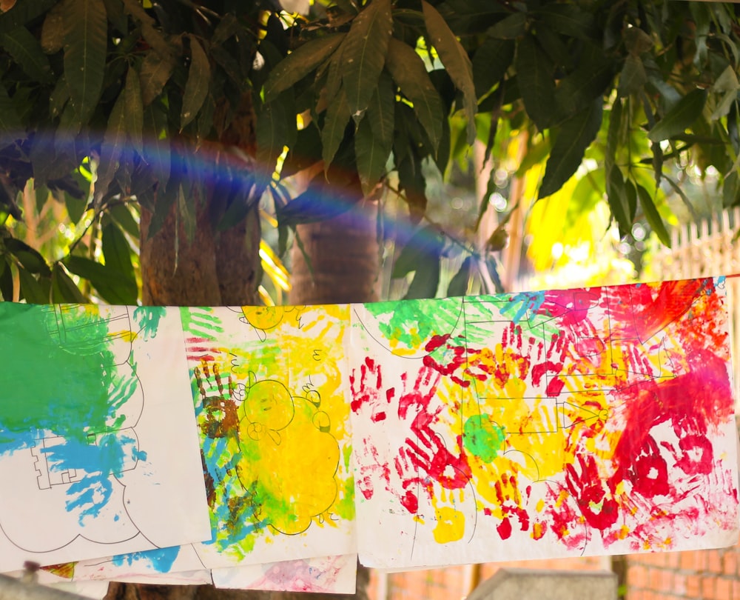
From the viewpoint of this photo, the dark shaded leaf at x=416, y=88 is 1.84m away.
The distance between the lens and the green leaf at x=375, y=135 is 1.88m.
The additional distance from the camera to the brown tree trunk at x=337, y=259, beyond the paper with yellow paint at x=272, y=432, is 0.54m.
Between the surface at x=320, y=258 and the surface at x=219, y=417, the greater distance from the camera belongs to the surface at x=320, y=258.
